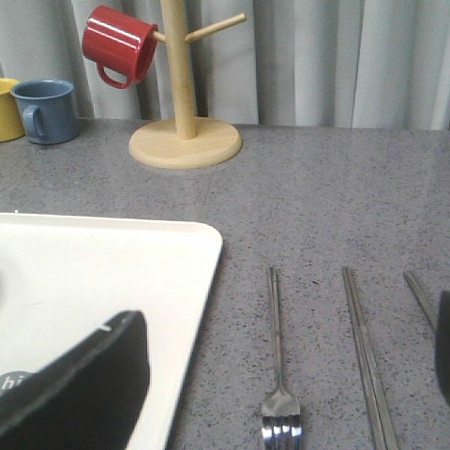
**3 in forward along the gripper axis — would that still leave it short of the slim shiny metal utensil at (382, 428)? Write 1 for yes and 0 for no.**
1

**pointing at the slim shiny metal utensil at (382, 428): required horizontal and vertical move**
2 in right, 6 in down

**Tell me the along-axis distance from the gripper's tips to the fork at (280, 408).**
5 in

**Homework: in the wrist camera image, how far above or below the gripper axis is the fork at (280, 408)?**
6 in down

